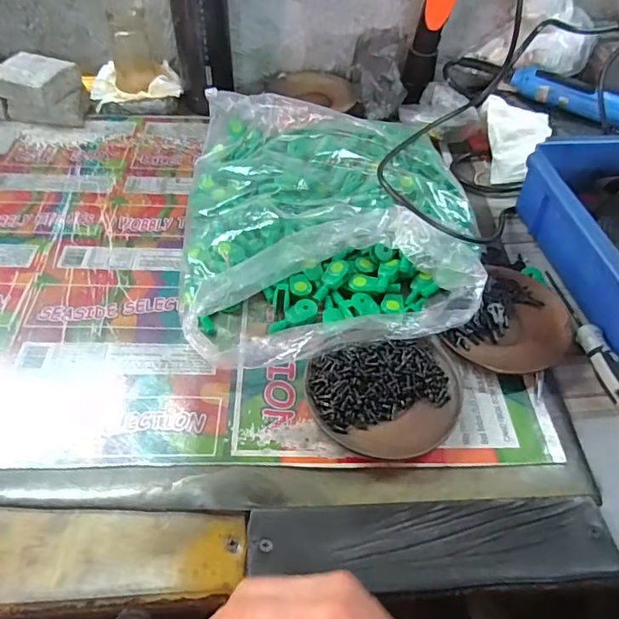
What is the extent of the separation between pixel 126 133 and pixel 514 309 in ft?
1.62

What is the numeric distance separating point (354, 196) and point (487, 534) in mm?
309

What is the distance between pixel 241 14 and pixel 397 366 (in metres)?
0.52

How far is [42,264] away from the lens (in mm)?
454

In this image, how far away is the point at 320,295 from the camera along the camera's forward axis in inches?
16.97

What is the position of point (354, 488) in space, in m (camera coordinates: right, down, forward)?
(0.030, 0.122, 0.335)

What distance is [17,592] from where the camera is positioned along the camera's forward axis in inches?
11.05

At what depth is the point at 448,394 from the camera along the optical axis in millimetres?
370

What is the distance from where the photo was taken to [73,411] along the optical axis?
357mm

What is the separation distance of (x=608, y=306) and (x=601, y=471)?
146 millimetres

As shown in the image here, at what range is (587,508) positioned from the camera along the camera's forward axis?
323 millimetres

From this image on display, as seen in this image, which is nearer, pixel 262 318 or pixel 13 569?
pixel 13 569

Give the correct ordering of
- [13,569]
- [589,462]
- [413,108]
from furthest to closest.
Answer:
[413,108] → [589,462] → [13,569]

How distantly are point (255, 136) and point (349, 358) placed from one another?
0.29m

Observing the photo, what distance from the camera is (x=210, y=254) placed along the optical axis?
1.397 ft

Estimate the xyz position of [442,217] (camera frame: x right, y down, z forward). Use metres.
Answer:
(0.125, -0.087, 0.462)

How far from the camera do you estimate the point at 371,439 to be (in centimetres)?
34.6

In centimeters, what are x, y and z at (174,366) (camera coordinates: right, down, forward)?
(-10.7, 4.6, 39.0)

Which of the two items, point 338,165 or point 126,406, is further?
point 338,165

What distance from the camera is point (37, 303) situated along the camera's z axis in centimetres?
42.3

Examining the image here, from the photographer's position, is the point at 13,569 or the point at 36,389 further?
the point at 36,389

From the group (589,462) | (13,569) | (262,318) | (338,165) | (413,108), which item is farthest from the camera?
(413,108)

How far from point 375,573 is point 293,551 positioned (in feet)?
0.16
